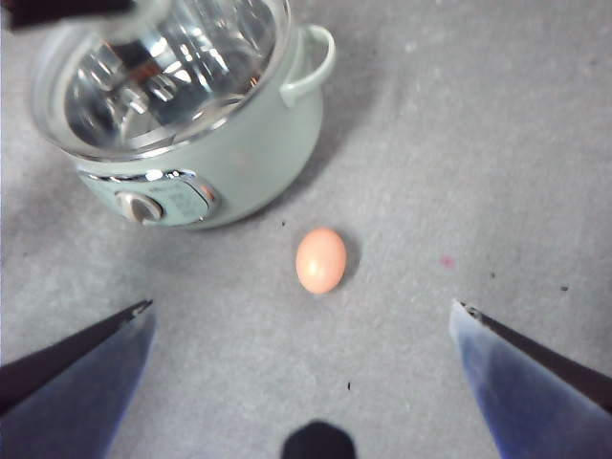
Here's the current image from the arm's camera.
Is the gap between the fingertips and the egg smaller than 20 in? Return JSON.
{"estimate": true}

